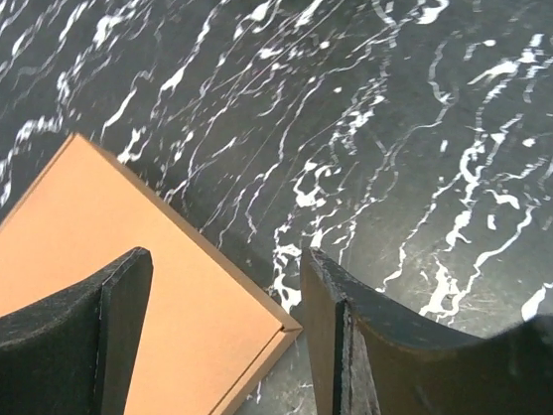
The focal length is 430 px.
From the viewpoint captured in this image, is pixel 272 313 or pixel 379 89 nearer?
pixel 272 313

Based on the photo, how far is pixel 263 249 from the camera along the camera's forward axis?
37.2cm

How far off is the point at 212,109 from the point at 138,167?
0.311 ft

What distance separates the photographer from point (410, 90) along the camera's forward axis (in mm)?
371

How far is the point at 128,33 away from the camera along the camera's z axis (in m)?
0.468

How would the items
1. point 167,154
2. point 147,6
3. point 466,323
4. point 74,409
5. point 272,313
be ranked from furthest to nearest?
point 147,6, point 167,154, point 466,323, point 272,313, point 74,409

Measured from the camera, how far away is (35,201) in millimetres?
370

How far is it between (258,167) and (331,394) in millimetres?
302

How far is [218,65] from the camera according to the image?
427 mm

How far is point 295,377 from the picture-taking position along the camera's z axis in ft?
1.120

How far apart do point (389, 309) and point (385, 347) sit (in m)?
0.027

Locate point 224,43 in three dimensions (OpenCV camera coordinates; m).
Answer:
(-0.053, -0.166, 0.431)

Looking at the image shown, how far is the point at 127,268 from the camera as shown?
0.379 feet

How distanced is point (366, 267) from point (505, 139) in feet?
0.476

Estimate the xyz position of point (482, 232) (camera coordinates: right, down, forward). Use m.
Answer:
(0.153, 0.019, 0.332)

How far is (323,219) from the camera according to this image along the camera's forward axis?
0.364 m

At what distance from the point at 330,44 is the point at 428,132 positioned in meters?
0.123

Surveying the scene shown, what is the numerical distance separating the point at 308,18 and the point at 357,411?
39.8 cm

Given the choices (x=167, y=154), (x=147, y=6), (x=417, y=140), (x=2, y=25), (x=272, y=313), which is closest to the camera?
(x=272, y=313)

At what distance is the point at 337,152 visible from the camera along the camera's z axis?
0.375 m

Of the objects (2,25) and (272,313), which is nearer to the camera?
(272,313)

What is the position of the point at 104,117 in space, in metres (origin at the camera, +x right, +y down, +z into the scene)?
(-0.185, -0.097, 0.450)
